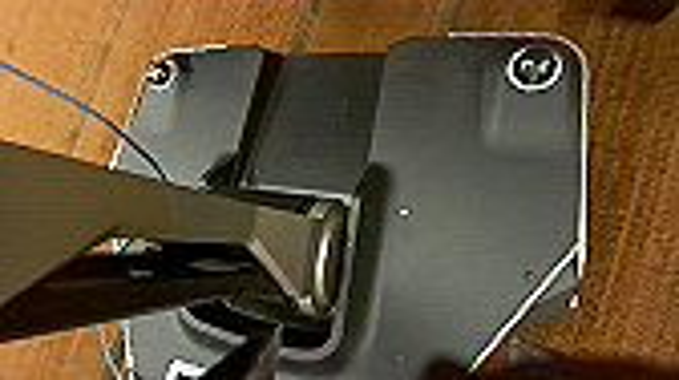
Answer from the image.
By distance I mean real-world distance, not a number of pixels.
[request] From the spot at (297, 143), how far is the spot at (361, 333)?
[reply] 10.7 inches.
[request] what depth is the spot at (361, 171) at
[reply] 18.3 inches.
[request] From where this photo was taken, how far away is the spot at (365, 337)?
[reply] 15.2 inches.
[request] In this image, is the spot at (361, 333) over 30 inches away from the camera? True or false?
[reply] False.
[request] which is deeper the spot at (527, 200) or the spot at (297, 143)
[reply] The spot at (297, 143).
[request] What depth would a depth sensor at the camera report for the spot at (58, 38)?
[reply] 45.8 inches.
